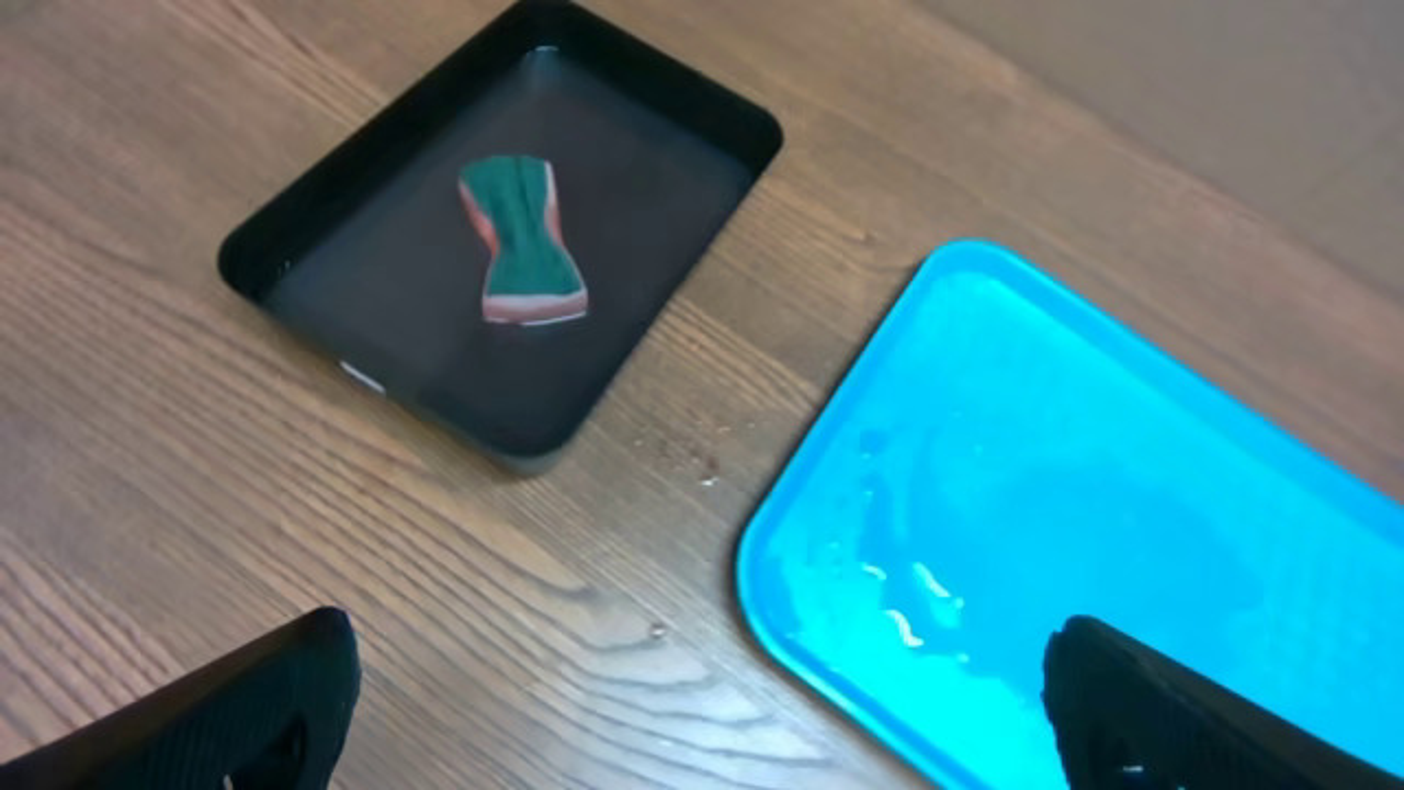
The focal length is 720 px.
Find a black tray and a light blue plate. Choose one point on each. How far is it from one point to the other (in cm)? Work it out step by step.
Black tray: pixel (358, 255), depth: about 37.3 cm
Light blue plate: pixel (1032, 483), depth: about 40.1 cm
Gap across the image: about 38.7 cm
Depth gap = 40.1 - 37.3 = 2.8 cm
Straight-line distance = sqrt(gap across the image^2 + depth gap^2) = sqrt(38.7^2 + 2.8^2) = 38.8 cm
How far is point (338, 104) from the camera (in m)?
0.420
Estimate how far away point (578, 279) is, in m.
0.368
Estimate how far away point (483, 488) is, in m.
0.337
